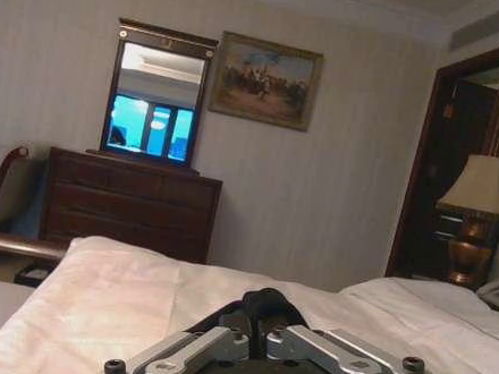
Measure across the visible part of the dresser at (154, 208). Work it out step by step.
Actual size ≈ 108.8 cm
Edge pixels: (46, 192), (213, 217)
Apparent size = √((213 − 46)² + (217 − 192)²) = 169 px
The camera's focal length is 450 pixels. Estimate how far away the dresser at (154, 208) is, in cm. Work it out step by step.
Distance = focal length × actual size ÷ apparent size = 450 × 108.8 ÷ 169 = 289.7 cm
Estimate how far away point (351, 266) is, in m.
3.626
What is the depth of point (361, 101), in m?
3.466
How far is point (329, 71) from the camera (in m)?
3.408
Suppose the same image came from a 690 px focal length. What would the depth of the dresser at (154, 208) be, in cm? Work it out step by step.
Distance = focal length × actual size ÷ apparent size = 690 × 108.8 ÷ 169 = 444.2 cm
